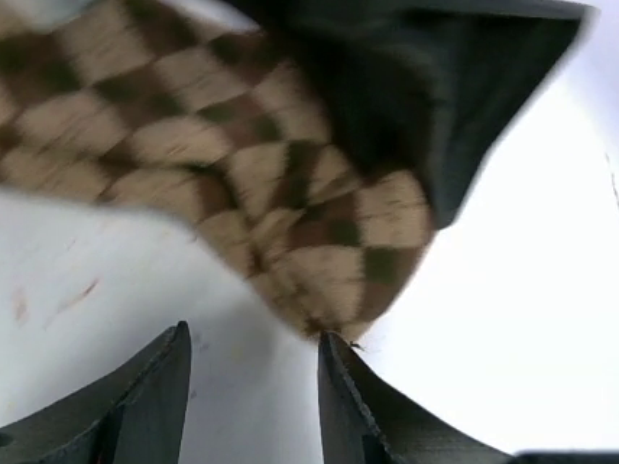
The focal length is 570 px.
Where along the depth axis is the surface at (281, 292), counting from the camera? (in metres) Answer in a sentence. The surface at (281, 292) appears at a camera distance of 0.183 metres.
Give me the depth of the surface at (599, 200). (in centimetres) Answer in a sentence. The surface at (599, 200) appears at a camera distance of 31.1 centimetres.
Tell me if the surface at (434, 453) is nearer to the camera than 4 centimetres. no
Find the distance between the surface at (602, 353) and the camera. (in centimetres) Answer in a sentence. The z-distance from the camera to the surface at (602, 353) is 26.9 centimetres.
